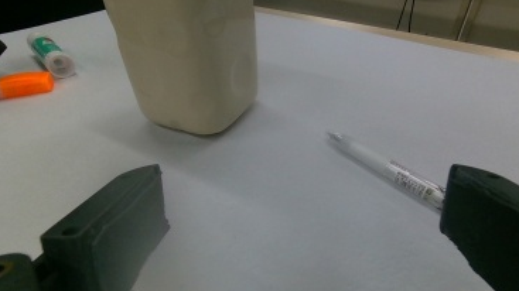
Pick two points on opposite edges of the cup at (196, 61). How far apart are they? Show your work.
True size ≈ 9.5 cm
Edges: (123, 61), (256, 61)
Size in the image = 256 - 123 = 133 px
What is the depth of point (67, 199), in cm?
18.9
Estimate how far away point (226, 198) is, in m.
0.187
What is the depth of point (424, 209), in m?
0.177
